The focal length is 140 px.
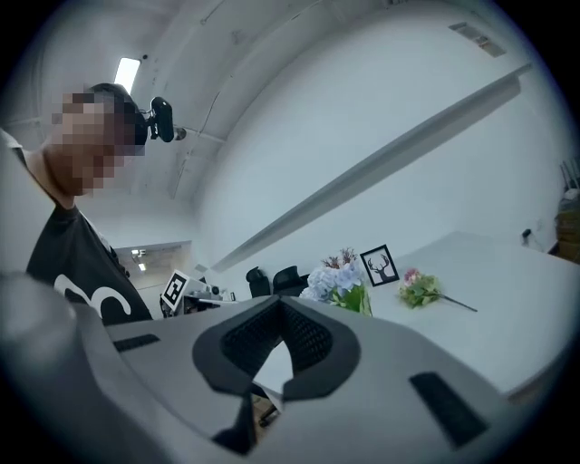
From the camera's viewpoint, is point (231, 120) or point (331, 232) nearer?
point (331, 232)

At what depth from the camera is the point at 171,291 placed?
0.802ft

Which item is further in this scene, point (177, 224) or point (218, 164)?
point (177, 224)

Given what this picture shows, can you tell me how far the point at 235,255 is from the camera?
196.4 cm

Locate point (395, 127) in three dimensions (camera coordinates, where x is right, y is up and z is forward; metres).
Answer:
(0.725, 0.683, 0.620)

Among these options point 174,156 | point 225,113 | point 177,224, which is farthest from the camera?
point 177,224

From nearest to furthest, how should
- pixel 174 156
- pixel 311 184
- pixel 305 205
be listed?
pixel 311 184 → pixel 305 205 → pixel 174 156

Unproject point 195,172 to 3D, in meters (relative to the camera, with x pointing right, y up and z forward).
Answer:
(-1.567, 1.033, 2.052)

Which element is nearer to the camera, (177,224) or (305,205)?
(305,205)

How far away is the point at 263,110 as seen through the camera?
1.267 m

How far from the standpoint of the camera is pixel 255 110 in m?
1.343

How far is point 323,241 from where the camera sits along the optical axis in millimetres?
1167

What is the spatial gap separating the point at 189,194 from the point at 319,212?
2675 millimetres

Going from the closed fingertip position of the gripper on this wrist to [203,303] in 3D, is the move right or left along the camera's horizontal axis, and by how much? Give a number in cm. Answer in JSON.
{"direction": "left", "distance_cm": 15.2}

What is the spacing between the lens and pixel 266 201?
4.379ft

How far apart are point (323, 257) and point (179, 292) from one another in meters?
1.102

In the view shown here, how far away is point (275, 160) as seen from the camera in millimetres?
1230

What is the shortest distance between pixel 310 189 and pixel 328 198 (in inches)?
7.38

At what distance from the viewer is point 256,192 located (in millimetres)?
1414

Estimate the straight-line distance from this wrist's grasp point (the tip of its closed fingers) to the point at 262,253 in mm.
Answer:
1579

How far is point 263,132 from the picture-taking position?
129.2 cm

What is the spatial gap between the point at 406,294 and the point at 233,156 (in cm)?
208.6

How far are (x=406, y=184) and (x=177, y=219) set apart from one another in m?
3.290

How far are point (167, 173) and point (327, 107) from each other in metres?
2.658

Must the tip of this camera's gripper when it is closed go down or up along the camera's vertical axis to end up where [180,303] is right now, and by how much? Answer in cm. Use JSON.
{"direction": "down", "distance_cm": 9.1}

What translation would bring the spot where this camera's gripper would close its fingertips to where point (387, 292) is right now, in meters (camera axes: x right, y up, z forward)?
(0.487, -0.232, 0.417)

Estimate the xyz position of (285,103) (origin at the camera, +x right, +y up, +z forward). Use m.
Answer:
(0.003, 1.299, 1.096)
